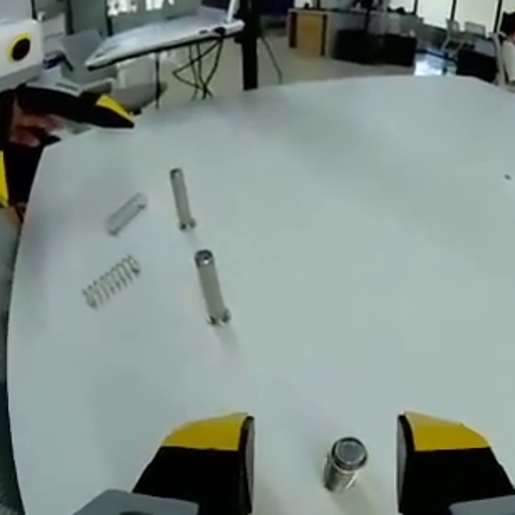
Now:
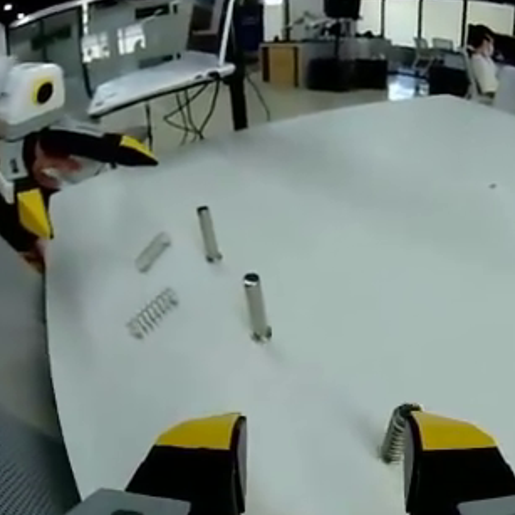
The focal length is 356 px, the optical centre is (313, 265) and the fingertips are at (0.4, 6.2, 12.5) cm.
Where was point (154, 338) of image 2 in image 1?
[109, 308]
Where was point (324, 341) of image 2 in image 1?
[288, 331]
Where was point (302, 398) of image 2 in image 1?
[253, 395]
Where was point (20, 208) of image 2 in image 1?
out of view
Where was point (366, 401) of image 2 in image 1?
[325, 406]
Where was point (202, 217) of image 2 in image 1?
[174, 180]
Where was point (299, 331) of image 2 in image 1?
[262, 315]
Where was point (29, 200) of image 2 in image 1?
out of view
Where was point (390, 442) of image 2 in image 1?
[339, 446]
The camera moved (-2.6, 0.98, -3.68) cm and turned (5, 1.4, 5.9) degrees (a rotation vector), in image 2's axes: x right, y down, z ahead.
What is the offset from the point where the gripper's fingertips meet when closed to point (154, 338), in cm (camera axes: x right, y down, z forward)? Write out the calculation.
Same point in image 1: (109, 308)
Lens distortion: too large to triangulate
Depth by eye ≈ 26.9 cm
Right of the camera ≈ -13.2 cm
Down from the camera ≈ 6.1 cm
From the fingertips = (right, down, depth) − fingertips = (-13.2, 6.1, 26.9) − (0.4, 6.2, 12.5) = (-13.6, -0.1, 14.4) cm
Would the fingertips close on that exact spot? no
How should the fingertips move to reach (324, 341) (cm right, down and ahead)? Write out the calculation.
Same point in image 1: (288, 331)
Lens distortion: small
With the camera's turn undone = (288, 331) rotated by (-5, -1.4, -5.9) degrees = (287, 367)
Parallax in x = 287 − 324 = -37 px
Pixels from centre = 287 − 313 = -26 px
Depth = (focal length × move right − pixels from centre × move ahead) ÷ parallax = (356 × (-2.6) − (-26) × (-3.68)) ÷ (-37) = (-925.6 − 95.68) ÷ (-37) = -1021.28 ÷ (-37) = 27.6 cm
Right of the camera = (x − centre x) × depth ÷ focal length = (324 − 313) × 27.6 ÷ 356 = 0.9 cm
Down from the camera = (y − centre y) × depth ÷ focal length = (341 − 265) × 27.6 ÷ 356 = 5.9 cm
From the fingertips = (right, down, depth) − fingertips = (0.9, 5.9, 27.6) − (0.4, 6.2, 12.5) = (0.5, -0.3, 15.1) cm
Would the fingertips close on that exact spot? no
